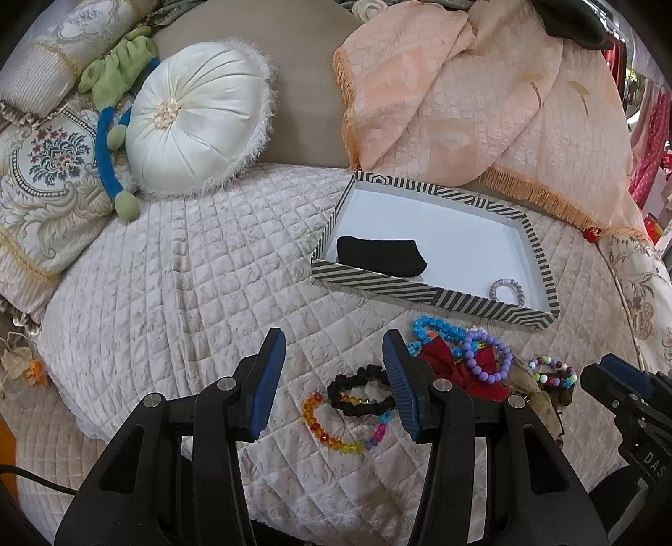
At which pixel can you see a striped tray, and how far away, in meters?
[433, 294], 0.272 meters

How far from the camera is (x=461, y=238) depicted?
0.367m

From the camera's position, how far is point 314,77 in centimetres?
43.2

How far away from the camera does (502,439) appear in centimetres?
5.3

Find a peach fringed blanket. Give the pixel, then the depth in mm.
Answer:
(484, 105), 350 mm

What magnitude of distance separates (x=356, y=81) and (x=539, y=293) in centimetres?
49.2

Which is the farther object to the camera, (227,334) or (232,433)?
(227,334)

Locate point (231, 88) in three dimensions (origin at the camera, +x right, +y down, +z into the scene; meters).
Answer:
(-0.190, -0.351, 0.367)

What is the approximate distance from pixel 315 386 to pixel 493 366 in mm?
181

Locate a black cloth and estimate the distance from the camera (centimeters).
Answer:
(379, 255), 30.6 centimeters

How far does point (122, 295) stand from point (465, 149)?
641 mm

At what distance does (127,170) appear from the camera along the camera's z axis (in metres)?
0.445

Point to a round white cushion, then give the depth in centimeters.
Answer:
[195,116], 37.7 centimeters

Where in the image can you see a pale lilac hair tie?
(507,289)

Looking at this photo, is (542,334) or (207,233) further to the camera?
(207,233)

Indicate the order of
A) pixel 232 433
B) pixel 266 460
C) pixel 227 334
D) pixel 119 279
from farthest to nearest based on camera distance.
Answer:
pixel 119 279, pixel 227 334, pixel 266 460, pixel 232 433

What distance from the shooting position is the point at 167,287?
30.3 cm

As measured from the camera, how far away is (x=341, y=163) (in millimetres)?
547

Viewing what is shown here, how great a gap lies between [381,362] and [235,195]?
1.303ft

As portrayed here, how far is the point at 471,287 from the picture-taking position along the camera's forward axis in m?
0.305

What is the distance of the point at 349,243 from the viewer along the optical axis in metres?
0.311

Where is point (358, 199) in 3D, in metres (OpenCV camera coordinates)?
(0.044, -0.130, 0.431)
